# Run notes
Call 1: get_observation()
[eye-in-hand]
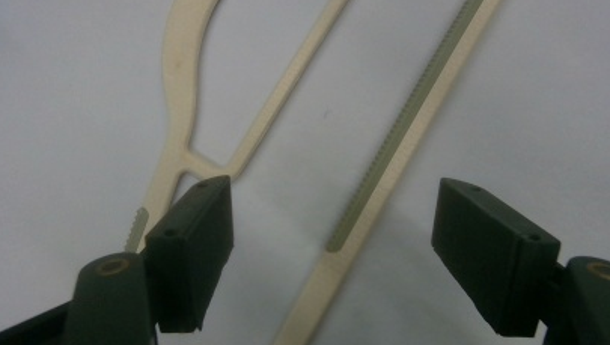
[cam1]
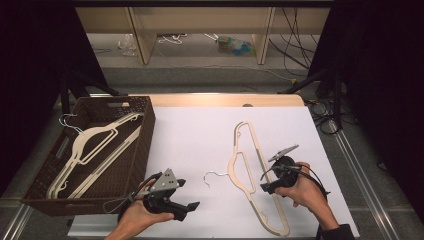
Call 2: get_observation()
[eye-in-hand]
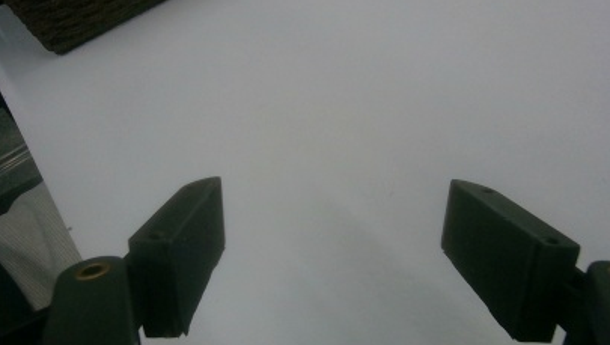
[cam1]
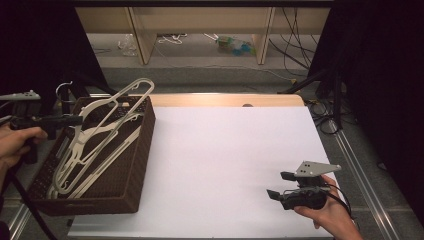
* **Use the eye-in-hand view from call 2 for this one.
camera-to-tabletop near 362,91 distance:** 27.8 centimetres
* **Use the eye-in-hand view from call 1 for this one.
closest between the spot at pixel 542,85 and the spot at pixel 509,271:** the spot at pixel 509,271
